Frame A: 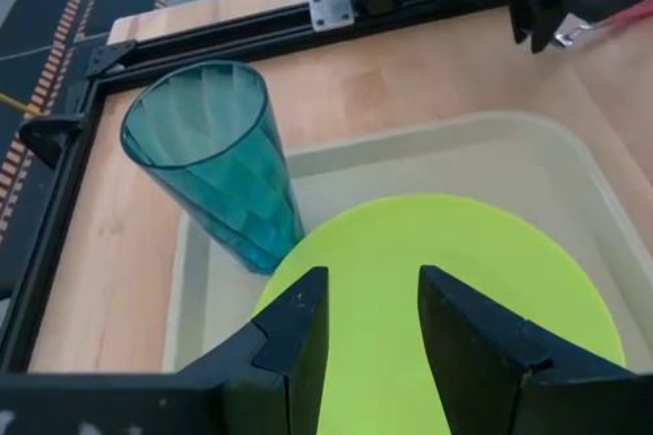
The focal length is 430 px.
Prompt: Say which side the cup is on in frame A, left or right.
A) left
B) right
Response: A)

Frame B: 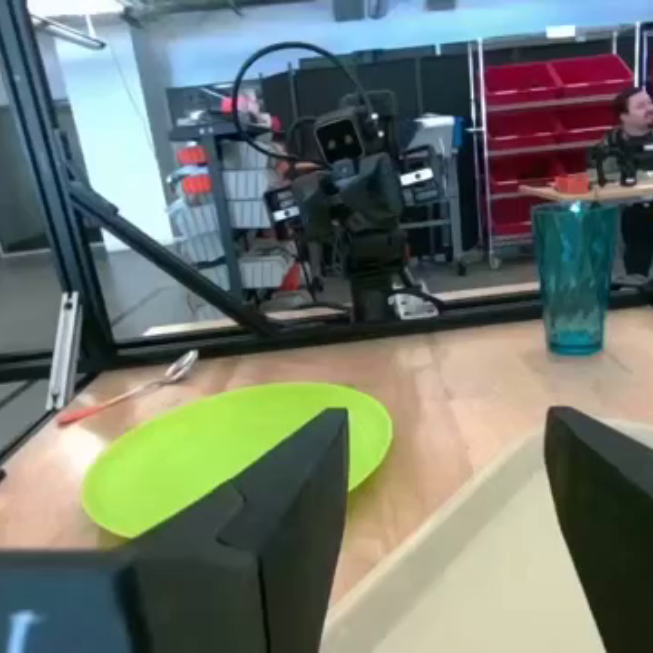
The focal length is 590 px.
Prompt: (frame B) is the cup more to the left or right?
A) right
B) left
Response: A)

